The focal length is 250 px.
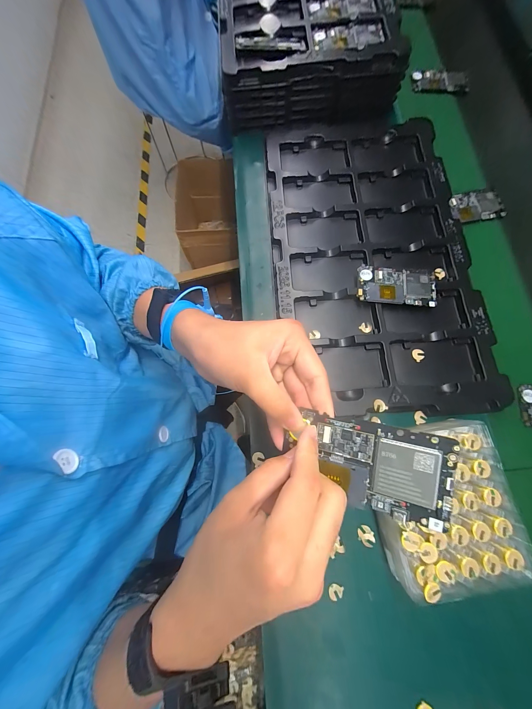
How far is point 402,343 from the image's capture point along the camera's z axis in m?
0.40

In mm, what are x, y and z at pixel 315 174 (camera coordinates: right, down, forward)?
(94, -339, 468)

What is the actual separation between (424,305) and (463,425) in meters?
0.19

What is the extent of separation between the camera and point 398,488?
18.5 centimetres

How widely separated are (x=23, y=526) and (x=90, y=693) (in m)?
0.16

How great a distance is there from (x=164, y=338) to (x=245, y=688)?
0.64 m

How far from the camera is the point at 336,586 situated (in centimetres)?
32.4

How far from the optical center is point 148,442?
0.28 metres

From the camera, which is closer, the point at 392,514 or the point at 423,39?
the point at 392,514

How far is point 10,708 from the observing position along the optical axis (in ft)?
0.55

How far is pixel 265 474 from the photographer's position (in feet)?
0.63

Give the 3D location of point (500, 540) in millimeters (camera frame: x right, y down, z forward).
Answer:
(271, 215, 287)

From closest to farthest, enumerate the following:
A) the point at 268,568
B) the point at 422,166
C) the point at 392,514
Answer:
the point at 268,568 → the point at 392,514 → the point at 422,166

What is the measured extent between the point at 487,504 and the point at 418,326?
0.805 ft

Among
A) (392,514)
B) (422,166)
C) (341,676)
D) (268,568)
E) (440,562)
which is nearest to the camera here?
(268,568)

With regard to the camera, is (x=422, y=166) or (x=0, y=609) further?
(x=422, y=166)

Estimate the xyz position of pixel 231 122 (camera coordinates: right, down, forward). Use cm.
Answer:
(-7.0, -47.0, 50.2)

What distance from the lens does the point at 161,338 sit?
27.4 cm

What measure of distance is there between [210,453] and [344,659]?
31.9 centimetres

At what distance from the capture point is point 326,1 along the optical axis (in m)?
0.48

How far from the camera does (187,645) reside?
0.546 ft

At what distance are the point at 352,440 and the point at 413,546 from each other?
19.0cm

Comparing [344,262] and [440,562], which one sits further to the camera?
[344,262]
